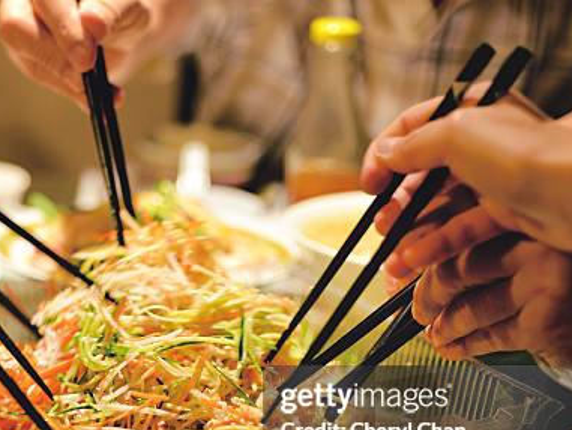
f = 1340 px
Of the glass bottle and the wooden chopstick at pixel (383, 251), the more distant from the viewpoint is the glass bottle.
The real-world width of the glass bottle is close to 5.9 cm.
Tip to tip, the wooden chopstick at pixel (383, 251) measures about 21.9 cm.
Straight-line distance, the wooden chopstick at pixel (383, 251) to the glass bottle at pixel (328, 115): 72.8 cm.
